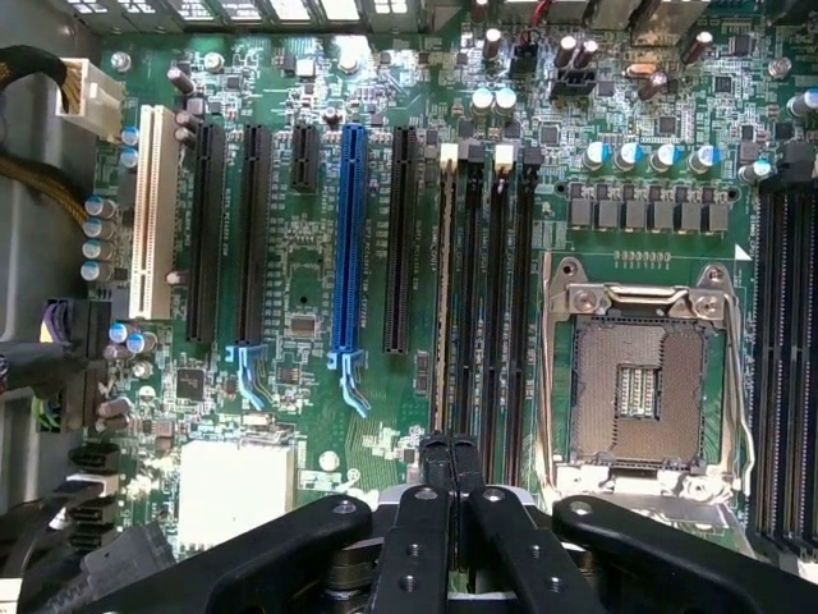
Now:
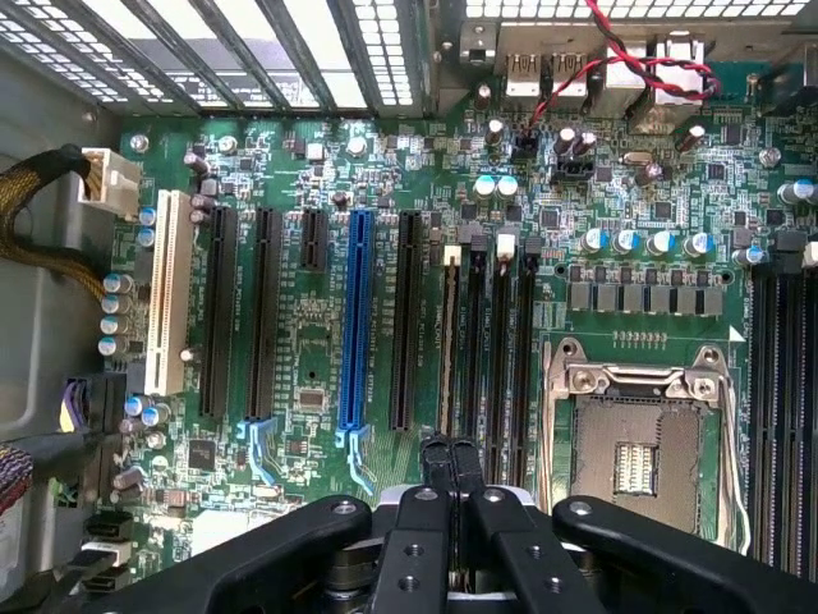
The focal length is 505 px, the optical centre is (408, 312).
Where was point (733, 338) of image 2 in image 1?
[738, 257]
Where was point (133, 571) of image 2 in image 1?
[121, 504]
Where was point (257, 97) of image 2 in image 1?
[244, 13]
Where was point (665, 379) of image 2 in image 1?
[668, 298]
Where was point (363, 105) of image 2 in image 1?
[356, 17]
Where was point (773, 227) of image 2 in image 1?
[782, 141]
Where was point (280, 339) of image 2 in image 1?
[270, 263]
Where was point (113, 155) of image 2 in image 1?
[92, 67]
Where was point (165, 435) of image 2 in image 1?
[152, 364]
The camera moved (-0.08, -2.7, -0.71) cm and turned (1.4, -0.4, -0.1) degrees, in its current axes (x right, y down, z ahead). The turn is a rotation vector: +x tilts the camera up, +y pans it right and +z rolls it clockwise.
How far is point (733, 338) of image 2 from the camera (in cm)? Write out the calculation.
Same point in image 1: (738, 257)
Lens distortion: small
Corrected for the turn = (738, 257) rotated by (-1.4, 0.4, 0.1) degrees = (742, 270)
Parallax in y = 270 - 338 = -68 px
Pixels from centre = 270 - 312 = -42 px
Depth = (focal length · move down - pixels from centre · move ahead) / parallax = (505 · (-2.7) - (-42) · (-0.71)) / (-68) = (-1363.5 - 29.82) / (-68) = -1393.32 / (-68) = 20.5 cm
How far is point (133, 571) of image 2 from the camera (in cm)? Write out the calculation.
Same point in image 1: (121, 504)
Lens distortion: small
Corrected for the turn = (121, 504) rotated by (-1.4, 0.4, 0.1) degrees = (123, 517)
Parallax in y = 517 - 571 = -54 px
Pixels from centre = 517 - 312 = 205 px
Depth = (focal length · move down - pixels from centre · move ahead) / parallax = (505 · (-2.7) - 205 · (-0.71)) / (-54) = (-1363.5 - (-145.55)) / (-54) = -1217.95 / (-54) = 22.6 cm
